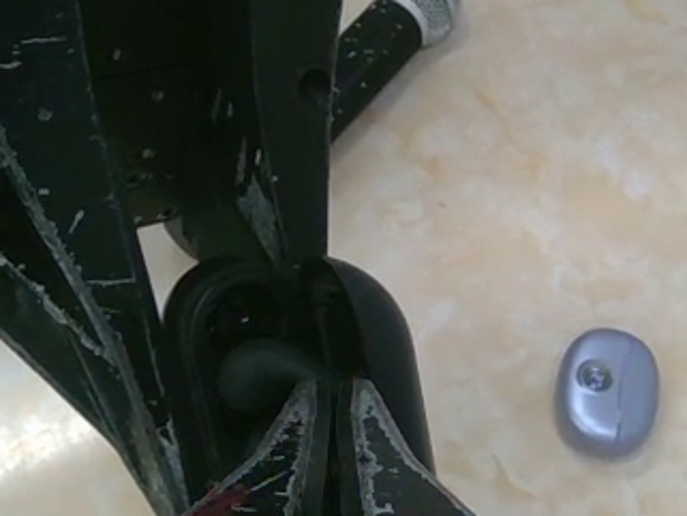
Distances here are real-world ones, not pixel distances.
### Length of the straight line joining point (454, 313) and point (223, 448)? Use a full sentence.
Point (454, 313) and point (223, 448) are 12.9 inches apart.

### If I'm looking through this camera, how far away is point (116, 392)? Use a full sentence.
From the lens, point (116, 392) is about 6.9 inches away.

### How do point (561, 324) and point (185, 65) compare, which is closer to the camera? Use a full sentence.
Measured from the camera, the closer of point (561, 324) and point (185, 65) is point (185, 65).

### Estimate depth: point (223, 448). Use a full sentence.
The distance between the lens and point (223, 448) is 6.5 inches.

### How far is point (116, 392) from point (185, 65)? Tell me briefly.
Straight-line distance, point (116, 392) to point (185, 65): 2.6 inches.

### Point (561, 324) and point (626, 187): distance? Use a full sentence.
The Euclidean distance from point (561, 324) to point (626, 187) measures 3.9 inches.

### For this image, determine the depth of point (138, 206). Use a full sentence.
Relative to the camera, point (138, 206) sits at a depth of 8.4 inches.

### Report the depth value at point (626, 187). Use a full sentence.
Point (626, 187) is at a depth of 20.6 inches.

